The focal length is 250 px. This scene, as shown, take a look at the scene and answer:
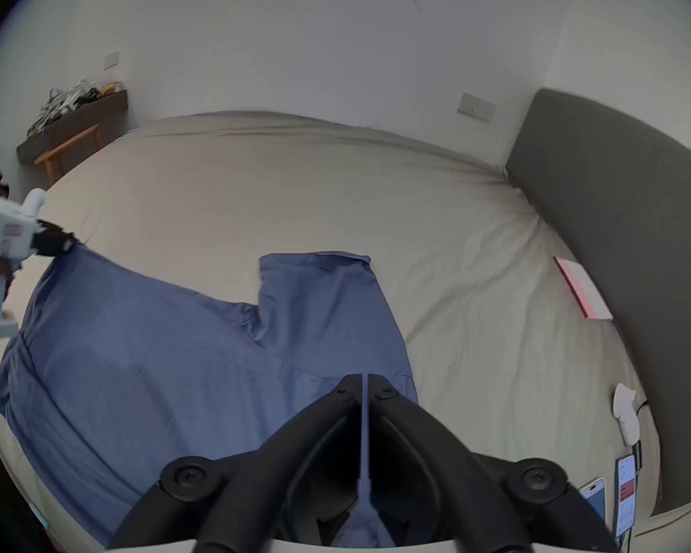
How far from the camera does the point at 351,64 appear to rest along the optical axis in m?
0.815

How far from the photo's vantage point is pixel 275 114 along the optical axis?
3.220 ft

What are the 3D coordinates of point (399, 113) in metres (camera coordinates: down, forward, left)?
(-0.743, 0.949, -0.234)

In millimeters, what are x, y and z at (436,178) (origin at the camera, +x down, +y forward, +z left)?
(-313, 711, -287)

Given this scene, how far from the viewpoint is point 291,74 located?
864mm

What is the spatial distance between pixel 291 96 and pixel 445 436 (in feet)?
4.201

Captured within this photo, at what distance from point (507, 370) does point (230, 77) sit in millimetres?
1477

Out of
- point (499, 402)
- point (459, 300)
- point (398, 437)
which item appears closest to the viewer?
point (398, 437)

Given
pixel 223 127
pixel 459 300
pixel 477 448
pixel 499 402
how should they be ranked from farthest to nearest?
pixel 223 127 → pixel 459 300 → pixel 499 402 → pixel 477 448

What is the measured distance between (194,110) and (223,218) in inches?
44.48

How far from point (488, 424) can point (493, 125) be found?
1.233 metres

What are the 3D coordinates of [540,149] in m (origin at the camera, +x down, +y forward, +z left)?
(-0.529, 0.713, -0.795)

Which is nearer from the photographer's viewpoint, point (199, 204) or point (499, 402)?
point (499, 402)

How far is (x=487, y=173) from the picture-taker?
895mm

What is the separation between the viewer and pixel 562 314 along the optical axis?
14.80 inches

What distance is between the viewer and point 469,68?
73.3 centimetres

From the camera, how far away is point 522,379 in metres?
0.278

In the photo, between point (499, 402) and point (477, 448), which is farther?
point (499, 402)

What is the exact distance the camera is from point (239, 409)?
22.2 cm

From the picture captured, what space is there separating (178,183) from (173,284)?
0.349m

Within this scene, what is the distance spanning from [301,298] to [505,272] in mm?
401

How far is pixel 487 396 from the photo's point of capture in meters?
0.259

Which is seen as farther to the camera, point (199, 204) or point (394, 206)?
point (394, 206)
